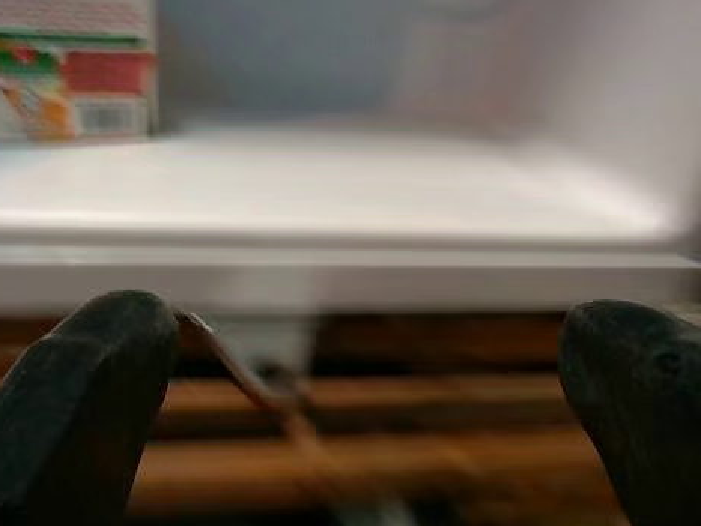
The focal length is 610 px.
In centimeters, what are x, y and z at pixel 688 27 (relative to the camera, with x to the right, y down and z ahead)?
(13.6, -9.5, 25.3)

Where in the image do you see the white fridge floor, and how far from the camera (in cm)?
(288,202), 23.8 cm

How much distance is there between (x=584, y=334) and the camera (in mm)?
94

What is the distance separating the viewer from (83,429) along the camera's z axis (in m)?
0.063

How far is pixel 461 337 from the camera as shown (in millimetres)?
249

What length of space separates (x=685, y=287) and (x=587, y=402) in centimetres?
19.8

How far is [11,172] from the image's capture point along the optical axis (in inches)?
8.81

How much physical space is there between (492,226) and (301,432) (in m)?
0.112

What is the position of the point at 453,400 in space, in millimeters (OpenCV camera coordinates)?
(35, 47, 209)

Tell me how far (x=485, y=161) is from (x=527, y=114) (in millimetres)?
58

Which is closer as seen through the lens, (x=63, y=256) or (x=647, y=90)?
(x=63, y=256)

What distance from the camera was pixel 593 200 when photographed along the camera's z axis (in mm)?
276

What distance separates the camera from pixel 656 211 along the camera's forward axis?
0.262 m

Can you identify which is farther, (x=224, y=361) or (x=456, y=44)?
(x=456, y=44)

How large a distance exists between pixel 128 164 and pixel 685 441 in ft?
0.747

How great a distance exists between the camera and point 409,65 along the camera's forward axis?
390mm

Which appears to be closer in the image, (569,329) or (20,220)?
(569,329)

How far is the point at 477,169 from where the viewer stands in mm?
306
